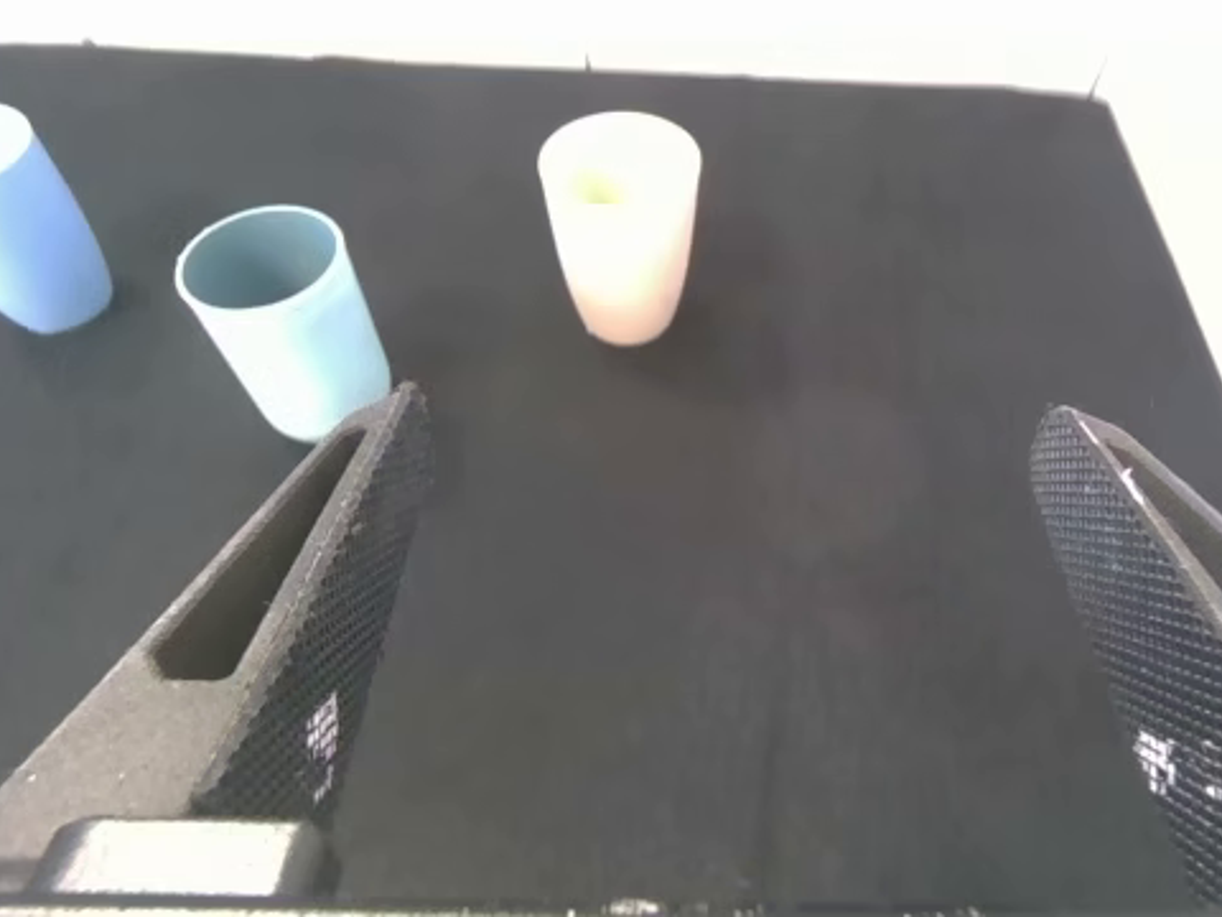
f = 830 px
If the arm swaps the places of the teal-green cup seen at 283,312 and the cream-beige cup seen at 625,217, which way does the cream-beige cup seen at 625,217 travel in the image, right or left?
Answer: Left.
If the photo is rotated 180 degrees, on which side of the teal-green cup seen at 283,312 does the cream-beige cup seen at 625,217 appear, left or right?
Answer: Left.
